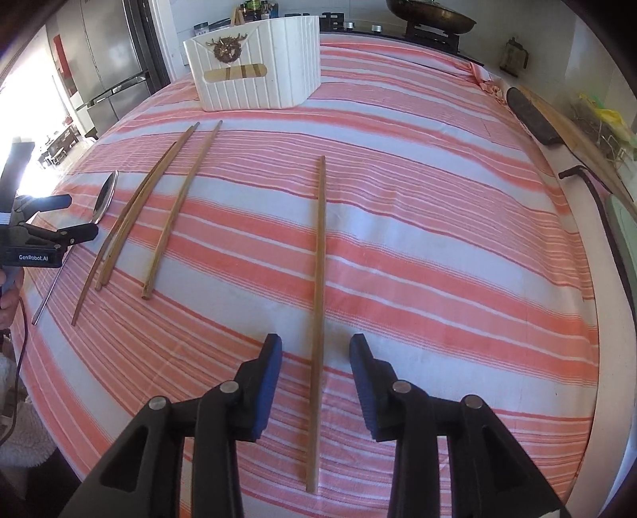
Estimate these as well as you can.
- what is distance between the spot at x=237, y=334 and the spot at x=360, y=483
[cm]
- 10.6 cm
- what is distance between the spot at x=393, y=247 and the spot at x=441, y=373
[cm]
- 8.4 cm
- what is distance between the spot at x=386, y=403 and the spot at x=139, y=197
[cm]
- 26.1 cm
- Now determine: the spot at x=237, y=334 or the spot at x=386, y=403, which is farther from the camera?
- The spot at x=237, y=334
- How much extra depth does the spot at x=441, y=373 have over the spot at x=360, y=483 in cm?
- 2.6 cm
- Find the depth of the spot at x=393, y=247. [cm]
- 15.3 cm
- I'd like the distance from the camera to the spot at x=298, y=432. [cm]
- 10.4 cm
